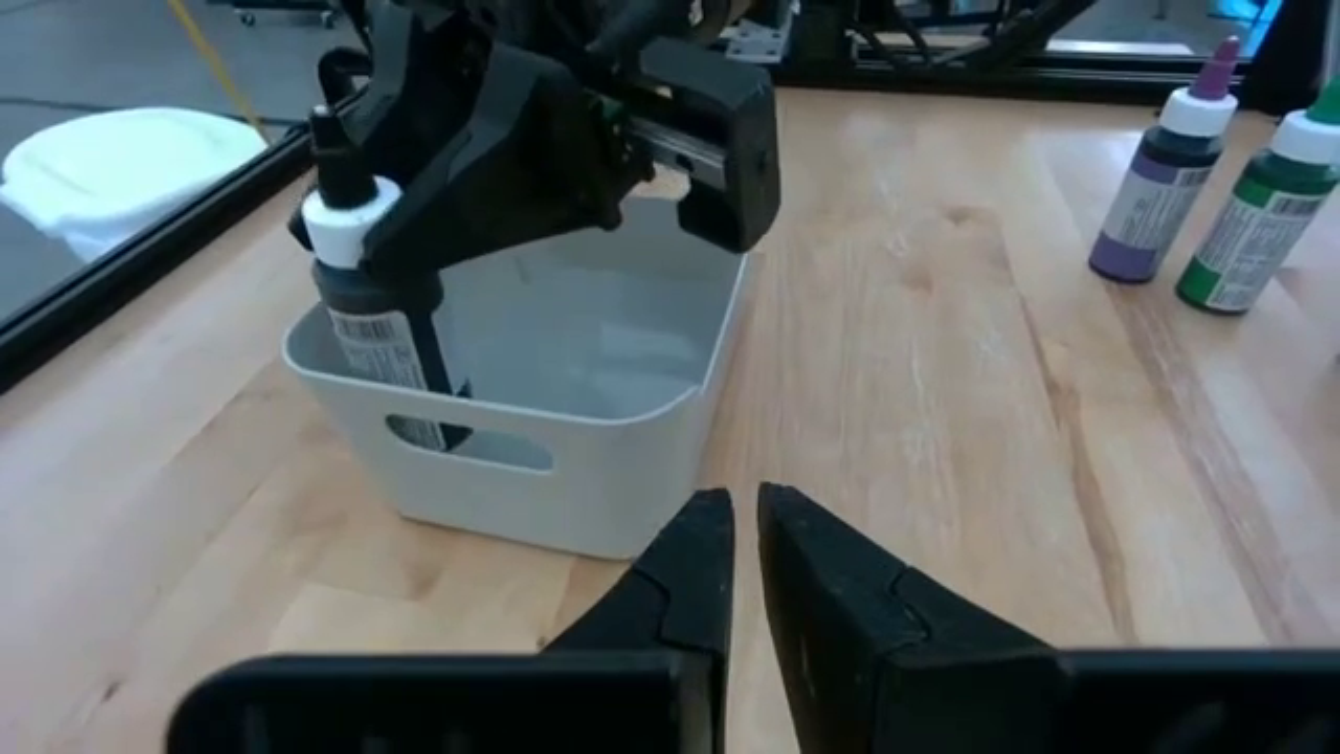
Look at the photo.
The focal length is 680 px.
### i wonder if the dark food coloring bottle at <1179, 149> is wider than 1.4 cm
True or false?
True

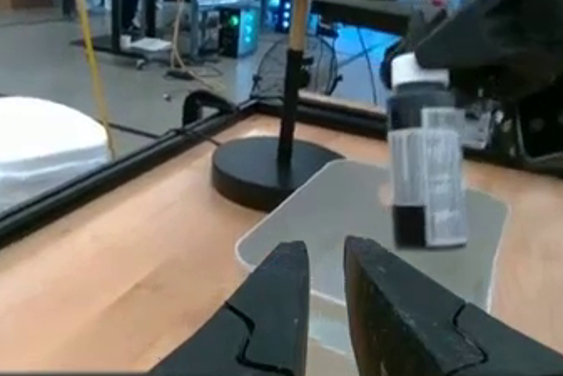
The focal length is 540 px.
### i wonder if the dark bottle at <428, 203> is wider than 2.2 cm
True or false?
True

